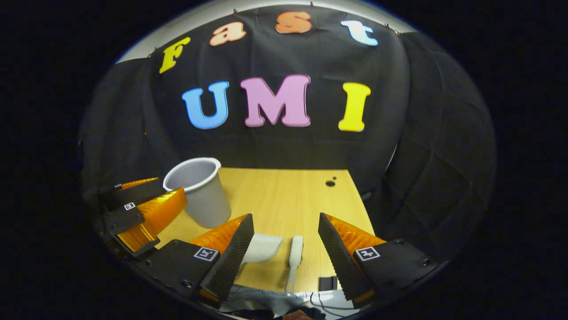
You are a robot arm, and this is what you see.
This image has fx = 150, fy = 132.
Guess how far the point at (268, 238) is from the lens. 45.3 cm.
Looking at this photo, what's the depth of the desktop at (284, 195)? 72.2 cm.
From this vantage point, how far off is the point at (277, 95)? 63.7 cm.
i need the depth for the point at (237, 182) 82.3 cm.
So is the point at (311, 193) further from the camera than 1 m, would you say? No.
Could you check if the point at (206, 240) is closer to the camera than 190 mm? Yes.
